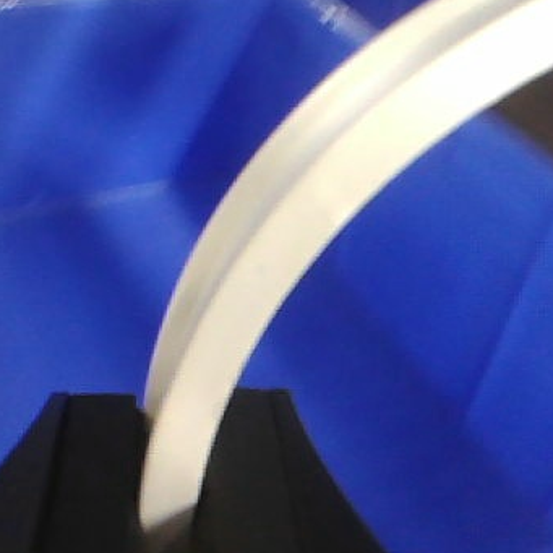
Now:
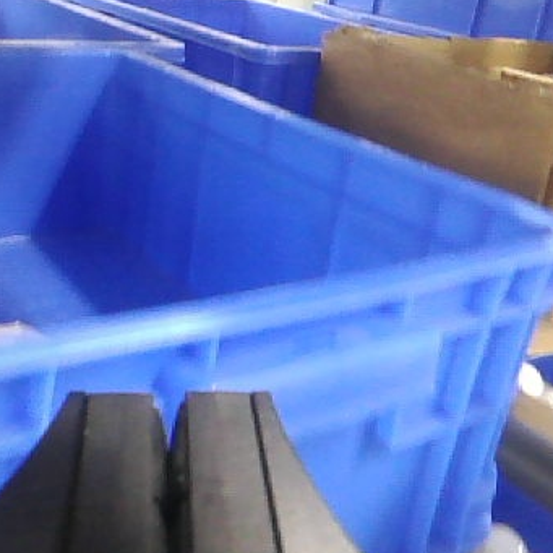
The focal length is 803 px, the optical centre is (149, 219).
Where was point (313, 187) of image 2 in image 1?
[507, 224]
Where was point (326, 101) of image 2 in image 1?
hidden
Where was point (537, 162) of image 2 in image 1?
out of view
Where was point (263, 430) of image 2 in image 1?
on the gripper
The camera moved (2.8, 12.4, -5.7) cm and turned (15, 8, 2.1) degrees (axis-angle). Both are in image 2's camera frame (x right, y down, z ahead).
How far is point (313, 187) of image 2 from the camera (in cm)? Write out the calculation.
Match in image 1: (507, 224)
Lens distortion: small
With the camera's turn undone = (507, 224) rotated by (-15, -8, -2.1) degrees = (393, 423)
Shift in y = 423 - 187 = 236 px
Pixels from centre = 423 - 219 = 204 px
Depth = (focal length × move down - pixels from centre × move ahead) / shift = (803 × 12.4 - 204 × (-5.7)) / 236 = (9957.2 - (-1162.8)) / 236 = 11120 / 236 = 47.1 cm
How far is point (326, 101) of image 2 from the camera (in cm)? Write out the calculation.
Match in image 1: hidden, so can't triangulate
Estimated depth ≈ 79.0 cm
